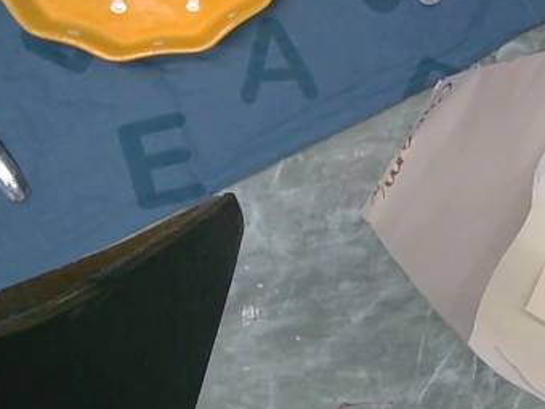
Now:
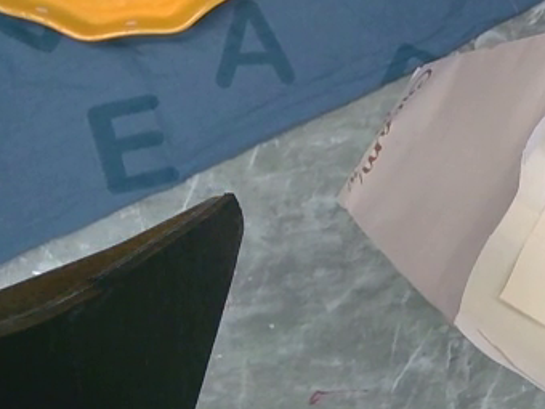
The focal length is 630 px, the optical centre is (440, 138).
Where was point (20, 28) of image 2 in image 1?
[53, 50]
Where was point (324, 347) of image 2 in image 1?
[350, 359]
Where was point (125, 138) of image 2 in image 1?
[154, 155]
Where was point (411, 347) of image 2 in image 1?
[436, 359]
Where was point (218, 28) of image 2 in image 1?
[243, 45]
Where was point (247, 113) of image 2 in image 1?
[272, 128]
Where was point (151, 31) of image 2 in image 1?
[178, 50]
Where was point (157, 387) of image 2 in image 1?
on the gripper
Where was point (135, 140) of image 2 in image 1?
[163, 157]
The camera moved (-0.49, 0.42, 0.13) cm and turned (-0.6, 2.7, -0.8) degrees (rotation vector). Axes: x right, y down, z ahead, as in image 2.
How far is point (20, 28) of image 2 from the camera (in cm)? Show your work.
Match in image 1: (53, 50)
Lens distortion: too large to triangulate
Depth by eye ≈ 36.8 cm
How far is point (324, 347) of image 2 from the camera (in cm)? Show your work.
Match in image 1: (350, 359)
Lens distortion: small
Corrected for the turn = (350, 359) rotated by (0.6, -2.7, 0.8) degrees = (317, 352)
Parallax in x = 317 − 324 = -7 px, too small to triangulate
Depth by eye ≈ 43.1 cm
